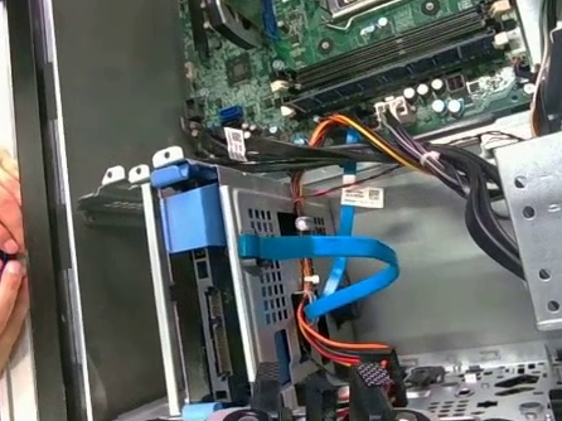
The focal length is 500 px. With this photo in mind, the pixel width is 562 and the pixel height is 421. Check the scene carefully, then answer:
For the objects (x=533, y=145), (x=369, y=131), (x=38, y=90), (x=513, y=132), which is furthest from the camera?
(x=513, y=132)

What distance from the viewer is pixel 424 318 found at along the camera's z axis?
330 millimetres

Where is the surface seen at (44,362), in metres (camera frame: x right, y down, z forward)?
(-0.111, 0.071, 0.237)

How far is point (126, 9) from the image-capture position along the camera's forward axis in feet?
1.134

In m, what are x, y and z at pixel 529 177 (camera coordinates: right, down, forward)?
(0.081, -0.011, 0.161)

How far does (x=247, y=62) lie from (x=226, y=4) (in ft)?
0.227

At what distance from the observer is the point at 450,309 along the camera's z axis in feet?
1.064

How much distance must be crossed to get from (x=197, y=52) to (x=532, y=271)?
12.70 inches

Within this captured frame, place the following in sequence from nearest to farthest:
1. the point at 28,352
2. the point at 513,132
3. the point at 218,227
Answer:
1. the point at 218,227
2. the point at 513,132
3. the point at 28,352

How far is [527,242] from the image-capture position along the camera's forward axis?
6.32 inches

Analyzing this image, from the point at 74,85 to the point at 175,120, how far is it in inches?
4.45

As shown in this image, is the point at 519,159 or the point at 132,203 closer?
the point at 519,159

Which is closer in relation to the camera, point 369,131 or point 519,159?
point 519,159

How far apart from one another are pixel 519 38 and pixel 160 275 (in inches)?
9.92

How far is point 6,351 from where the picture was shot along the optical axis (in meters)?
0.490

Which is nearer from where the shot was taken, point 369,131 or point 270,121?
point 369,131

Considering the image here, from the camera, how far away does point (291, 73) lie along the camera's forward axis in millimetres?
353

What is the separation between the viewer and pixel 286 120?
1.197ft

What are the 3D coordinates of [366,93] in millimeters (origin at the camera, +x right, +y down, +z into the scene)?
(56, -77, 327)

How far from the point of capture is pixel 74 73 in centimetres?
27.3

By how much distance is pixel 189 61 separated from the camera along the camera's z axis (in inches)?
16.07

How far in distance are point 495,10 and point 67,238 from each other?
0.885 ft

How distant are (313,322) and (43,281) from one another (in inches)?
5.37
